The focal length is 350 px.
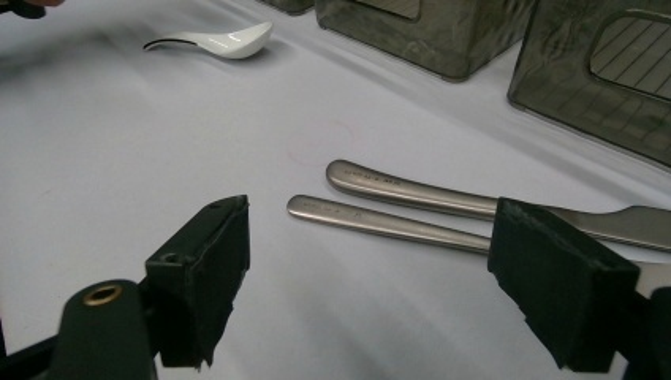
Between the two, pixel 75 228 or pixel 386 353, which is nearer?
pixel 386 353

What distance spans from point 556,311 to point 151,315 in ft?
0.263

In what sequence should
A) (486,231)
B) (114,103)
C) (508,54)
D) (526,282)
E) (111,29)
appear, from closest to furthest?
(526,282)
(486,231)
(508,54)
(114,103)
(111,29)

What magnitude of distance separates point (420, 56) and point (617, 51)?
127 mm

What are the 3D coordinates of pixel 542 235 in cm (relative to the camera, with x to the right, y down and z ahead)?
(4.6, 1.0, 7.6)

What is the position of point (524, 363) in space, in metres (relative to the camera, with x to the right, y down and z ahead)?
(0.064, 0.059, 0.115)

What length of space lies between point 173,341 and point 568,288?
78mm

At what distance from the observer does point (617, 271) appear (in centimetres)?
6.1

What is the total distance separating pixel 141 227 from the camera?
0.177 metres

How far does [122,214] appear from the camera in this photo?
185 mm

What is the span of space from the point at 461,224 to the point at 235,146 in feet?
0.447

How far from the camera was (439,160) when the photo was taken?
0.180m

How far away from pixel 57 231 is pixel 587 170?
272mm

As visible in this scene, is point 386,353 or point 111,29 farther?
point 111,29

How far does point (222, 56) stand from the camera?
27.8 centimetres

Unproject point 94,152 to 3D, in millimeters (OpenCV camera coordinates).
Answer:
(-157, -24, 223)

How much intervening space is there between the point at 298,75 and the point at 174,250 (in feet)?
0.685

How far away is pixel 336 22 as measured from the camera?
0.916 ft

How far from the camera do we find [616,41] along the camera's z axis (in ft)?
0.752

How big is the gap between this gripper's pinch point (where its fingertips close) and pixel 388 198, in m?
0.055

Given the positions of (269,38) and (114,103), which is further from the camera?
(269,38)

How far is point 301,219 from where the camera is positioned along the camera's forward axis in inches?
6.58

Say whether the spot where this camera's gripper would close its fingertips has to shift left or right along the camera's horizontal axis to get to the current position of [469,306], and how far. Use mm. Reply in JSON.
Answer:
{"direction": "right", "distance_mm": 42}

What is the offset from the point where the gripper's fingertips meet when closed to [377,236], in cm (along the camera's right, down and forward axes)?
(1.0, 1.5, 4.3)

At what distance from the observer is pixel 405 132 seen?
0.197 meters

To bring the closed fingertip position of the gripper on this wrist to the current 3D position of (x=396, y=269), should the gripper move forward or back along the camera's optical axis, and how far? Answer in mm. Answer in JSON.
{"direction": "forward", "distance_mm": 31}

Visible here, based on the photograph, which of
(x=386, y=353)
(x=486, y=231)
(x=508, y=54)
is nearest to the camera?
(x=386, y=353)
